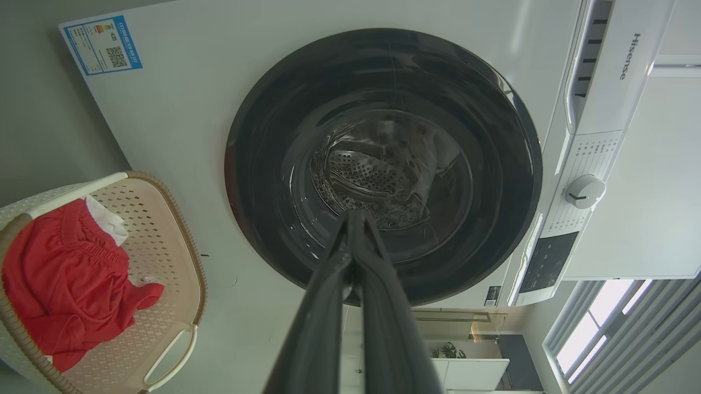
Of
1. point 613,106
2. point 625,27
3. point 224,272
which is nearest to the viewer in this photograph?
point 625,27

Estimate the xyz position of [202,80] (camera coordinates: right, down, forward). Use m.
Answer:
(-0.210, -0.185, 0.369)

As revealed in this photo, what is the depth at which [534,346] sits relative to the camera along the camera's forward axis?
2.992 m

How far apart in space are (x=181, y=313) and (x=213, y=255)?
12.6 centimetres

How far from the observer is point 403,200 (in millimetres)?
484

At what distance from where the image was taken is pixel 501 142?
351 millimetres

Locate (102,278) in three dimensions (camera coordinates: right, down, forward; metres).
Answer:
(-0.361, 0.101, 0.370)

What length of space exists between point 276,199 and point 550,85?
42.3cm

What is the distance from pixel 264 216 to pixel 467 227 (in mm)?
340

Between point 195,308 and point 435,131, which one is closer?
point 435,131

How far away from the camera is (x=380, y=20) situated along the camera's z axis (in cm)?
31.7

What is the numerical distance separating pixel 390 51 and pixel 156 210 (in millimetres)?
416

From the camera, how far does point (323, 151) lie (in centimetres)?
44.3

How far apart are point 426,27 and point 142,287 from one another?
59.6cm

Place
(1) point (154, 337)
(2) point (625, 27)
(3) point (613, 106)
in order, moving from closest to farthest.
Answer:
(2) point (625, 27) → (3) point (613, 106) → (1) point (154, 337)

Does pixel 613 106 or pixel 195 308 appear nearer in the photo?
pixel 613 106

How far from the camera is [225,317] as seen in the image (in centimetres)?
80.7

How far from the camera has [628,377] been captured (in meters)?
1.764

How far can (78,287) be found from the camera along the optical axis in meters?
0.340

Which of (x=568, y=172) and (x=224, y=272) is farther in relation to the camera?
(x=224, y=272)

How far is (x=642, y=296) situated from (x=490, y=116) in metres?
2.425

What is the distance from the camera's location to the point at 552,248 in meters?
0.486

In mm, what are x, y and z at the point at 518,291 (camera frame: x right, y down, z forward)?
(357, 174, 554)
